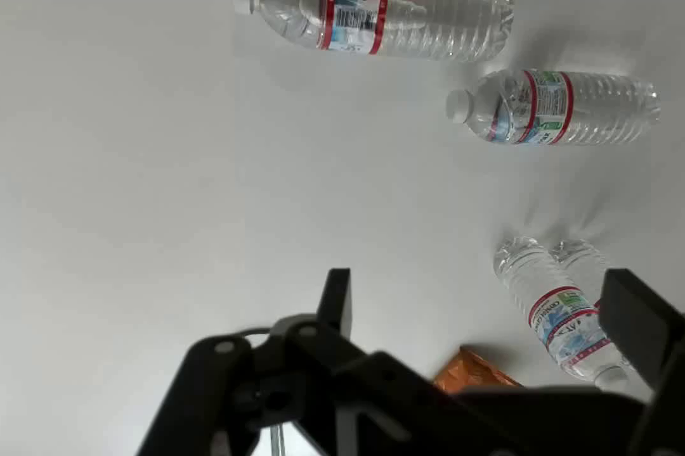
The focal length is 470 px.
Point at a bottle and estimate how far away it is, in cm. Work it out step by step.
Pixel: (529, 106)
Endpoints: (552, 144), (553, 72)
Size in pixels = sqrt((553 - 552)^2 + (144 - 72)^2) = 72 px
True size ≈ 6.2 cm
Distance from the camera = focal length * true size / size in pixels = 470 * 6.2 / 72 = 40.5 cm
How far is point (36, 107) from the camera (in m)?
0.345
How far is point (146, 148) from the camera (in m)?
0.382
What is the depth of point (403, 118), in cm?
43.0
